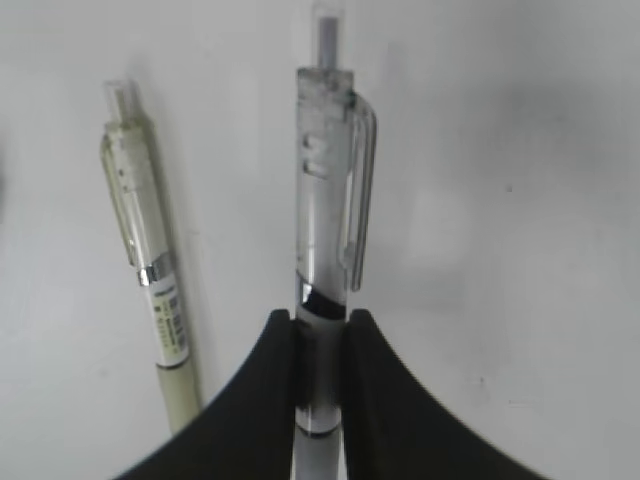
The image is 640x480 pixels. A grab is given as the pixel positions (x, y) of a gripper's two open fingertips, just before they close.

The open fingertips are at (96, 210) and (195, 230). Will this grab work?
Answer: Yes

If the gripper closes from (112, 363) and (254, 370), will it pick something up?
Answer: Yes

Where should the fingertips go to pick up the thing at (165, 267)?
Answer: [[112, 281], [211, 285]]

